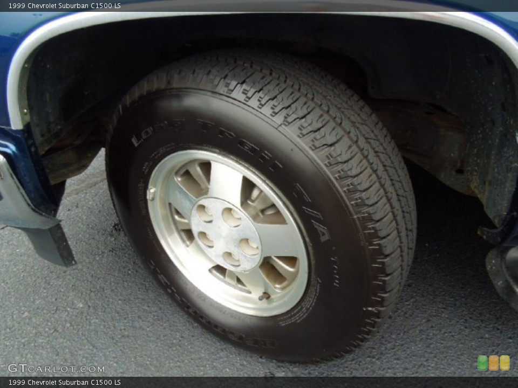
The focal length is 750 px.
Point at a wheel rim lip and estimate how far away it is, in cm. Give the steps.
Pixel: (179, 247)
Edges: (157, 166), (286, 310)
Size in pixels = sqrt((286 - 157)**2 + (310 - 166)**2) = 193 px
Actual size ~ 40.2 cm
Distance from the camera = focal length * actual size / size in pixels = 750 * 40.2 / 193 = 156.2 cm
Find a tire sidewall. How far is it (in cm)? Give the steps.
Pixel: (286, 178)
Edges: (139, 100), (353, 339)
Size in pixels = sqrt((353 - 139)**2 + (339 - 100)**2) = 321 px
Actual size ~ 60.1 cm
Distance from the camera = focal length * actual size / size in pixels = 750 * 60.1 / 321 = 140.4 cm
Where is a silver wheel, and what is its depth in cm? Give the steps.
Pixel: (228, 233)
Edges: (162, 161), (294, 304)
Size in pixels = sqrt((294 - 162)**2 + (304 - 161)**2) = 195 px
Actual size ~ 39.3 cm
Distance from the camera = focal length * actual size / size in pixels = 750 * 39.3 / 195 = 151.2 cm
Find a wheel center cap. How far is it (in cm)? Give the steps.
Pixel: (226, 234)
Edges: (196, 202), (255, 267)
Size in pixels = sqrt((255 - 196)**2 + (267 - 202)**2) = 88 px
Actual size ~ 17.6 cm
Distance from the camera = focal length * actual size / size in pixels = 750 * 17.6 / 88 = 150.0 cm
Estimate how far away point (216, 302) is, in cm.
162.3
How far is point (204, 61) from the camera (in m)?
1.38
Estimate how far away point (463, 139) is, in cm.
150.5
